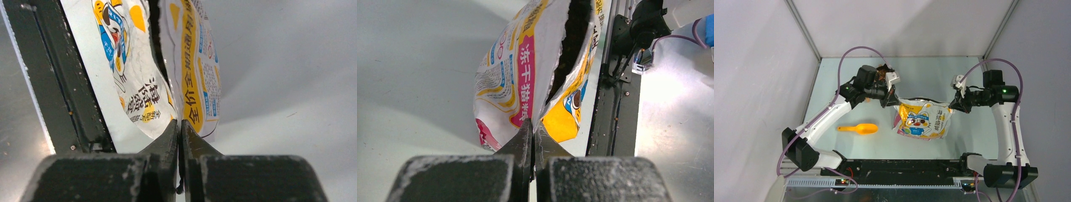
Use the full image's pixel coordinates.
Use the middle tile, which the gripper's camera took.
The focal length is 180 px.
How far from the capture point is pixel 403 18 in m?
0.38

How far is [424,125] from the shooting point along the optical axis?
345mm

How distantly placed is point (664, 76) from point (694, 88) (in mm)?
115

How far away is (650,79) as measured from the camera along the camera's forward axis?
509mm

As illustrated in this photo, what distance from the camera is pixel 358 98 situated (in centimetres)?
32.8

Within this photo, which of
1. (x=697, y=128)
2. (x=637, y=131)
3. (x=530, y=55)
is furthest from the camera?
(x=697, y=128)

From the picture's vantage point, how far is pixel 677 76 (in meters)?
0.54

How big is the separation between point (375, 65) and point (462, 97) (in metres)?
0.17

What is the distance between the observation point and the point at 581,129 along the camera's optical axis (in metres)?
0.43

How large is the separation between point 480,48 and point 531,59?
29.8cm

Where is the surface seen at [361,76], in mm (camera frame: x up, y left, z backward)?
(47, 329, -336)

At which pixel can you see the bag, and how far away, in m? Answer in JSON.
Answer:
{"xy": [521, 80], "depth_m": 0.157}

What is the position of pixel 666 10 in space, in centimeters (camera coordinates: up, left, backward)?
(17.3, -24.7, -34.1)

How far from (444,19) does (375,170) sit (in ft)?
1.05

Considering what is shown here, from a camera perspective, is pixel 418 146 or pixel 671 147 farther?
pixel 671 147

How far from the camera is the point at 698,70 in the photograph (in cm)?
56.7

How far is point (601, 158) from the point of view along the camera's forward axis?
0.03 meters

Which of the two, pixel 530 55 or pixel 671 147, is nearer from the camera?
pixel 530 55
